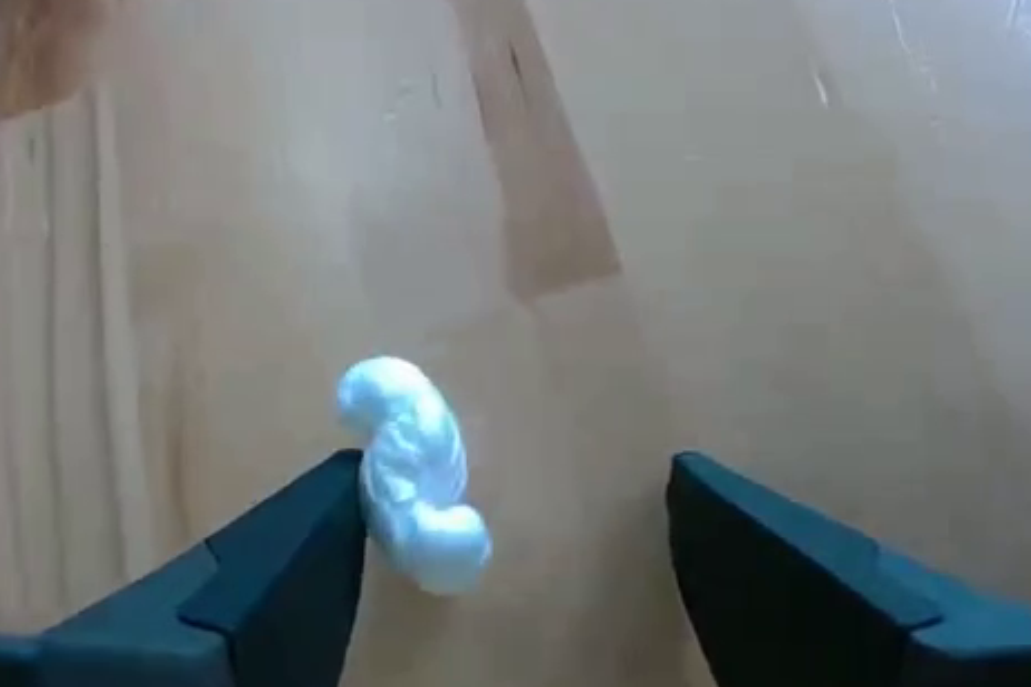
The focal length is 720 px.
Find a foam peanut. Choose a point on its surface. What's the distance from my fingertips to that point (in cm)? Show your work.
Where the fingertips would meet: pixel (543, 493), depth ≈ 10.9 cm
Foam peanut: pixel (411, 502), depth ≈ 10.3 cm
Ahead = object depth − fingertip depth = 10.3 − 10.9 = -0.6 cm
Right of the fingertips ≈ -1.9 cm
Down from the fingertips ≈ 0.0 cm
Total distance = √(ahead² + right² + down²) = √((-0.6)² + (-1.9)² + 0.0²) = 2.0 cm
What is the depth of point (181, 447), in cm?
11.9
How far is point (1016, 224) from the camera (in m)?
0.11
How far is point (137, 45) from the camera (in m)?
0.14
